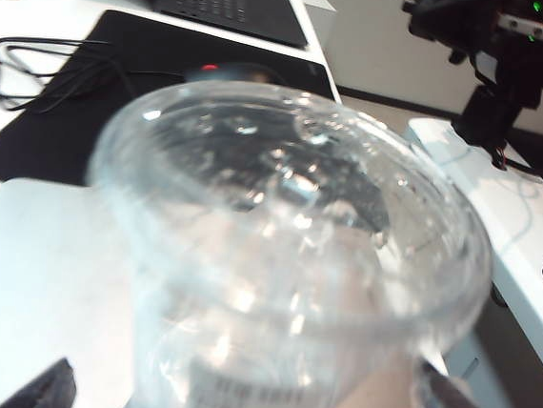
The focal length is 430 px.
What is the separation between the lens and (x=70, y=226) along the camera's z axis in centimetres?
23.5

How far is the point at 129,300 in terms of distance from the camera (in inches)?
8.25

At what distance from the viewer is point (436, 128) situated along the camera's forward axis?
54.5 cm

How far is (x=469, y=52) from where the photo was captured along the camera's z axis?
37.6 cm

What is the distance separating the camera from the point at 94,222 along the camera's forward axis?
24.2cm

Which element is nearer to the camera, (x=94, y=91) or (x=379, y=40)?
(x=94, y=91)

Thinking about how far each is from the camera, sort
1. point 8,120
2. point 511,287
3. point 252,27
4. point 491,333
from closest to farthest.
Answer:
1. point 8,120
2. point 511,287
3. point 491,333
4. point 252,27

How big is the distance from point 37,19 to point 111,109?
0.642 ft

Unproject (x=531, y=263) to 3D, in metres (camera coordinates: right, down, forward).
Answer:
(0.224, 0.052, 0.371)

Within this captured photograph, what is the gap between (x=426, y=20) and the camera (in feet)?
1.163

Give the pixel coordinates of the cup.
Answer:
(285, 248)

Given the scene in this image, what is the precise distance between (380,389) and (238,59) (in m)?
0.421

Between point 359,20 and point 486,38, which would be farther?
point 359,20

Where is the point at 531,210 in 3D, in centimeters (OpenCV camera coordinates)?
(26.9, 0.6, 44.4)

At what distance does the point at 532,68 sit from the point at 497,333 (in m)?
0.288

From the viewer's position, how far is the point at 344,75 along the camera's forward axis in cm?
234.1

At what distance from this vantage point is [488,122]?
500 mm

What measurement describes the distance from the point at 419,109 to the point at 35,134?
2.514m
